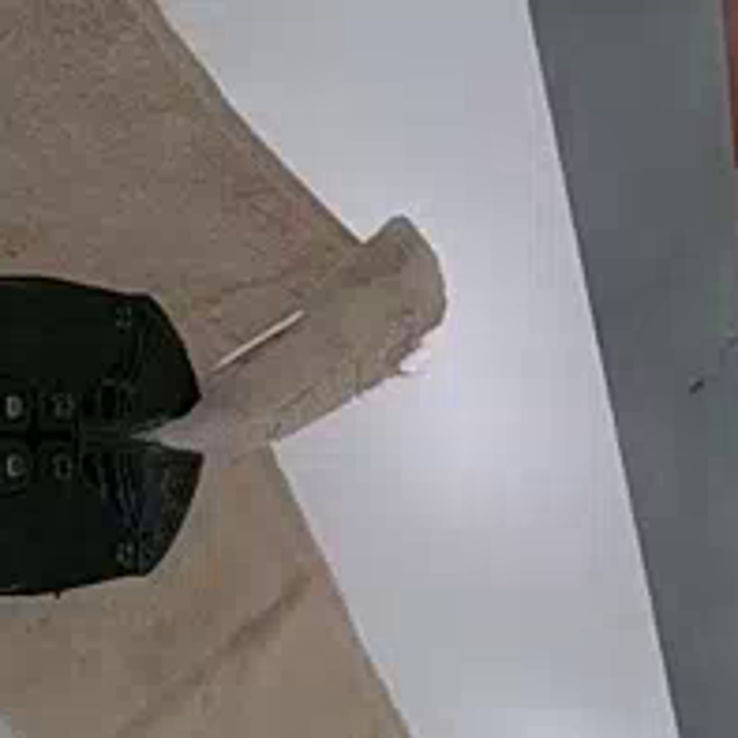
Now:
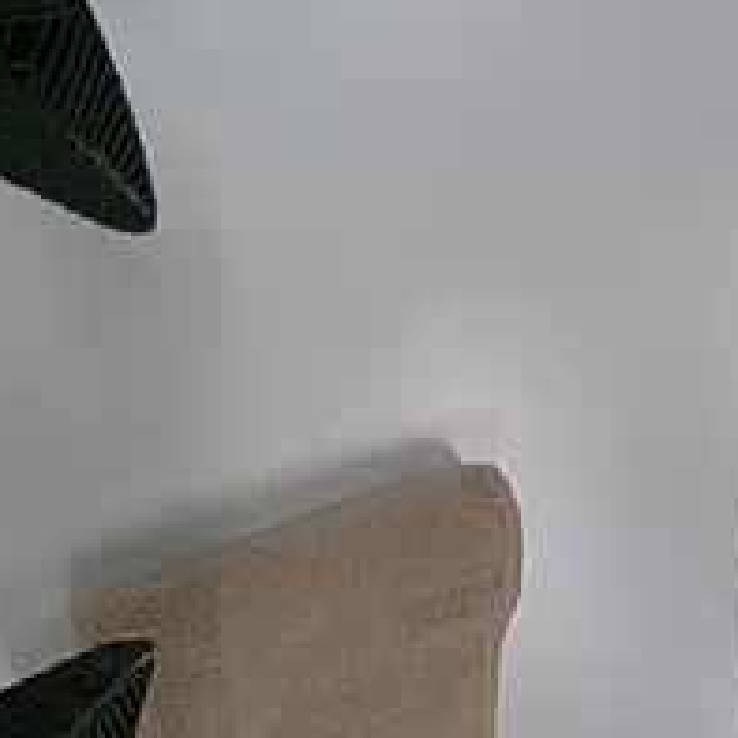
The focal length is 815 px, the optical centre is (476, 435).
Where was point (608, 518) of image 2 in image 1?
[316, 92]
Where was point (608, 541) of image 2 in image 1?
[326, 122]
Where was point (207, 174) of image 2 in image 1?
out of view
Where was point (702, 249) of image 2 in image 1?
out of view
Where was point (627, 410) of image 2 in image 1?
out of view
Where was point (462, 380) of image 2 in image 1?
out of view
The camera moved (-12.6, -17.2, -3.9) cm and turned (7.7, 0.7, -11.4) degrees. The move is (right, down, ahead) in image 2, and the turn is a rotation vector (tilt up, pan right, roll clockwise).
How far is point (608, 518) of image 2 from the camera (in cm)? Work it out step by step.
In image 1: (316, 92)
Lens distortion: small
Corrected for the turn = (316, 92) rotated by (-7.7, -0.7, 11.4) degrees = (371, 189)
Disparity in y = 189 - 518 = -329 px
Pixels from centre = 189 - 435 = -246 px
Depth = (focal length * move down - pixels from centre * move ahead) / disparity = (815 * (-17.2) - (-246) * (-3.9)) / (-329) = (-14018 - 959.4) / (-329) = -14977.4 / (-329) = 45.5 cm
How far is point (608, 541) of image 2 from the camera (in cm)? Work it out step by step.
In image 1: (326, 122)
Lens distortion: small
Corrected for the turn = (326, 122) rotated by (-7.7, -0.7, 11.4) degrees = (374, 218)
Disparity in y = 218 - 541 = -323 px
Pixels from centre = 218 - 435 = -217 px
Depth = (focal length * move down - pixels from centre * move ahead) / disparity = (815 * (-17.2) - (-217) * (-3.9)) / (-323) = (-14018 - 846.3) / (-323) = -14864.3 / (-323) = 46.0 cm
